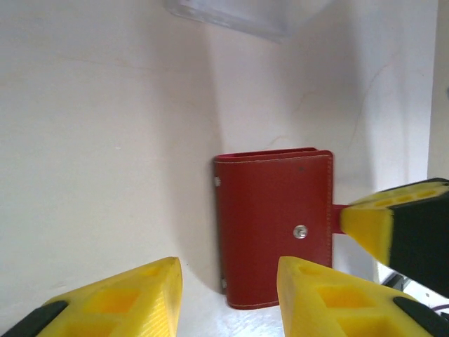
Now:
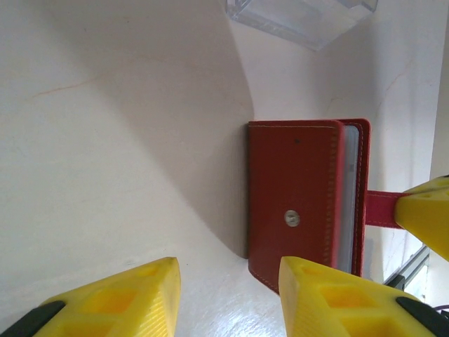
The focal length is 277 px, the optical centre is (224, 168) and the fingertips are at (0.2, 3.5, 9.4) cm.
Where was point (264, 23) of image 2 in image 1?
[213, 14]
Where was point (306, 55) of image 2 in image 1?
[269, 48]
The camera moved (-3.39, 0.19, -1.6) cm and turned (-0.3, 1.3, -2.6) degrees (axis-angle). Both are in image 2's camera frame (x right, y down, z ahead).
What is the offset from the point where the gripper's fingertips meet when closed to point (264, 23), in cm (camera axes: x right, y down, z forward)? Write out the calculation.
Match in image 1: (213, 14)
Lens distortion: small
Without the rotation = (213, 14) rotated by (0.3, -1.3, 2.6) degrees = (214, 11)
Disparity in x = 214 - 264 = -50 px
Pixels from centre = 214 - 224 = -10 px
Depth = (focal length * move right - pixels from centre * move ahead) / disparity = (277 * (-3.39) - (-10) * (-1.6)) / (-50) = (-939.03 - 16) / (-50) = -955.03 / (-50) = 19.1 cm
Right of the camera = (x - centre x) * depth / focal length = (264 - 224) * 19.1 / 277 = 2.8 cm
Down from the camera = (y - centre y) * depth / focal length = (23 - 168) * 19.1 / 277 = -10.0 cm
Offset = (right, down, depth) - fingertips = (2.8, -10.0, 19.1) - (0.2, 3.5, 9.4) = (2.6, -13.5, 9.7) cm
If I closed now, would that point be between the fingertips? no
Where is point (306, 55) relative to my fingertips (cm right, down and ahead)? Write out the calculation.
Match in image 1: (269, 48)
Lens distortion: small
Without the rotation = (269, 48) rotated by (0.3, -1.3, 2.6) degrees = (268, 49)
Disparity in x = 268 - 306 = -38 px
Pixels from centre = 268 - 224 = 44 px
Depth = (focal length * move right - pixels from centre * move ahead) / disparity = (277 * (-3.39) - 44 * (-1.6)) / (-38) = (-939.03 - (-70.4)) / (-38) = -868.63 / (-38) = 22.9 cm
Right of the camera = (x - centre x) * depth / focal length = (306 - 224) * 22.9 / 277 = 6.8 cm
Down from the camera = (y - centre y) * depth / focal length = (55 - 168) * 22.9 / 277 = -9.3 cm
Offset = (right, down, depth) - fingertips = (6.8, -9.3, 22.9) - (0.2, 3.5, 9.4) = (6.6, -12.8, 13.5) cm
If I closed now, would that point be between the fingertips? no
